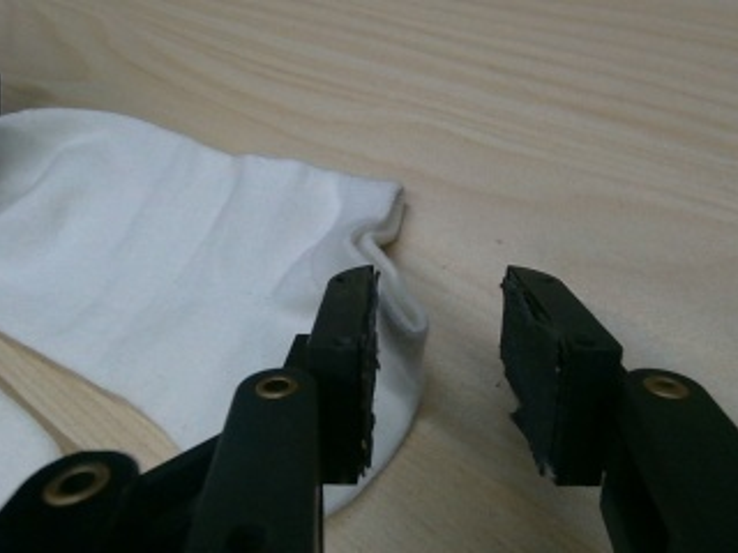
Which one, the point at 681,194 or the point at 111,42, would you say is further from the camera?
the point at 111,42

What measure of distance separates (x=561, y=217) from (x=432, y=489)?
7.7cm

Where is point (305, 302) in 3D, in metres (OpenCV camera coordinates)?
(-0.015, 0.006, 0.120)

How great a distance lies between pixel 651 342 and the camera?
11.4 centimetres

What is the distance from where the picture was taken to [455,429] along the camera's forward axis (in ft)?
0.381

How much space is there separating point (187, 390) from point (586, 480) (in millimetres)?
88

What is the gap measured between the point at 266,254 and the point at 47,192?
0.304 ft

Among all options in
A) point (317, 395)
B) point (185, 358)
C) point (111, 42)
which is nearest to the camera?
point (317, 395)

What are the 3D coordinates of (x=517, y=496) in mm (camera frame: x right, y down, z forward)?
(32, 48, 107)

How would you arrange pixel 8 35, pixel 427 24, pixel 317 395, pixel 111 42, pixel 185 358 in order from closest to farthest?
pixel 317 395 → pixel 185 358 → pixel 427 24 → pixel 111 42 → pixel 8 35

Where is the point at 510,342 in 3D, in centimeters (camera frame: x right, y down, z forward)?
(2.6, 1.2, 9.0)

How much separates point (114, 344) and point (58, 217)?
0.055 m

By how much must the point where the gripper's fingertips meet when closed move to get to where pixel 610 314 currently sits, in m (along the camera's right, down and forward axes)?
(0.044, 0.003, 0.007)

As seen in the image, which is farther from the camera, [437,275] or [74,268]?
[74,268]

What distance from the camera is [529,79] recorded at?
6.16 inches

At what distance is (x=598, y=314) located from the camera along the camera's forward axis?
0.119m

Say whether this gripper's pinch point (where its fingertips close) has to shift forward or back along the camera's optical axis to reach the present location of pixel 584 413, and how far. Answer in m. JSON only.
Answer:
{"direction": "back", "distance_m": 0.042}

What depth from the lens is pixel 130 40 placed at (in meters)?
0.216

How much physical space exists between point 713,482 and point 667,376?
0.021 meters

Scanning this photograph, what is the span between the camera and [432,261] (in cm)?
13.7

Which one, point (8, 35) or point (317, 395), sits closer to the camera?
point (317, 395)

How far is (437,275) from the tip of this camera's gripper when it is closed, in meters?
0.024

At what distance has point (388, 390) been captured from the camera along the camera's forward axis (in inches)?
4.81

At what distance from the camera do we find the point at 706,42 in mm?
147

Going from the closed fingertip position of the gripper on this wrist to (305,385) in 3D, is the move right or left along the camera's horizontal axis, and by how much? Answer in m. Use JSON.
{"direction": "left", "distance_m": 0.023}

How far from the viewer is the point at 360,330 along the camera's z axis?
0.074 meters
